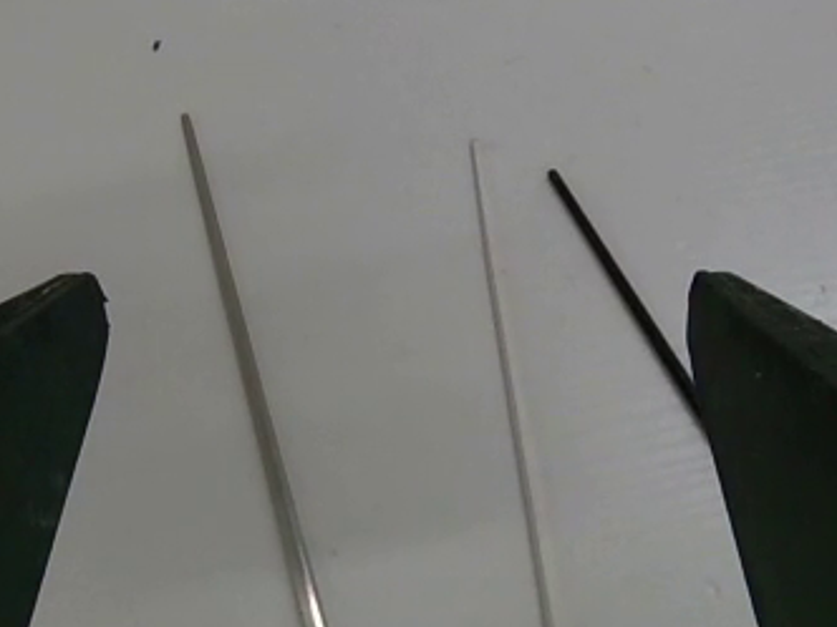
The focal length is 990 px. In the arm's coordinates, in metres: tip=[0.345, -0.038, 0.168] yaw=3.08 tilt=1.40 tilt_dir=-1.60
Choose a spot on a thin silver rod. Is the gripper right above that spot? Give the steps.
Thin silver rod: at (313, 625)
Where the gripper would land: (493, 504)
Error right in the image ~ -0.052 m
Error up in the image ~ -0.031 m
Image right, in the arm's axes = (cos(yaw), sin(yaw)) = (cos(3.08), sin(3.08)) = (-0.998, 0.062)
Image up, in the arm's axes = (-sin(yaw), cos(yaw)) = (-0.062, -0.998)
Move = error right * image right + error up * image up = -0.052 * (-0.998, 0.062) + (-0.031) * (-0.062, -0.998) = (0.054, 0.028) m
Target = tip + move = (0.345, -0.038) + (0.054, 0.028) = (0.399, -0.010) m
Length of the move = sqrt(0.054**2 + 0.028**2) = 0.061 m
Lined up (within 0.02 m)? 0.061 >= 0.02, so no
